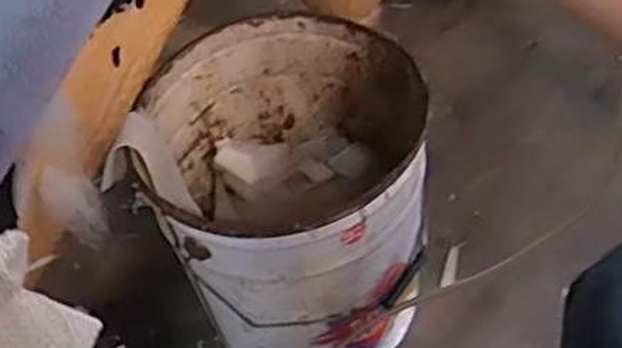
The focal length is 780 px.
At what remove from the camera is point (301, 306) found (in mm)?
799

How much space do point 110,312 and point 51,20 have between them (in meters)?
0.752

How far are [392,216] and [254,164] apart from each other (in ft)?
0.721

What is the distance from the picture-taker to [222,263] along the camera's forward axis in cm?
75.5

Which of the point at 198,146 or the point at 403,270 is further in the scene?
the point at 198,146

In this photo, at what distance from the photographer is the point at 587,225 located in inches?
47.61

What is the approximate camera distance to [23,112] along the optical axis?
25.1 centimetres

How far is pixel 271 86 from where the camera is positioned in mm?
952

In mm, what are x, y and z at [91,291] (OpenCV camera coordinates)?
(-307, 164, 1082)

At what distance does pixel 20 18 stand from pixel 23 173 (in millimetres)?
69

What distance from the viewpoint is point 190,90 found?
883 mm

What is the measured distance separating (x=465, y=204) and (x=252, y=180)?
1.162ft

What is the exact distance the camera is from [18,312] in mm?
218

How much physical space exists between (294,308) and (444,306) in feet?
0.865

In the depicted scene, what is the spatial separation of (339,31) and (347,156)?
16.0 cm

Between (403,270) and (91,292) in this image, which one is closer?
(403,270)

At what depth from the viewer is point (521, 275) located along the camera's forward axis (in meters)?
0.981

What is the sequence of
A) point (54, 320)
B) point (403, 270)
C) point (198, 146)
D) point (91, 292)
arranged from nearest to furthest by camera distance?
point (54, 320), point (403, 270), point (198, 146), point (91, 292)

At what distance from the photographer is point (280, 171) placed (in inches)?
36.82

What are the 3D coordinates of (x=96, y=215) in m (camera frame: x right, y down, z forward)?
(-0.093, 0.018, 0.334)

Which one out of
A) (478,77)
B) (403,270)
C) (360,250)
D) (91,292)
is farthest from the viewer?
(478,77)

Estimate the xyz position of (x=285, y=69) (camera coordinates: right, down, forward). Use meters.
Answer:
(-0.030, -0.124, 0.934)
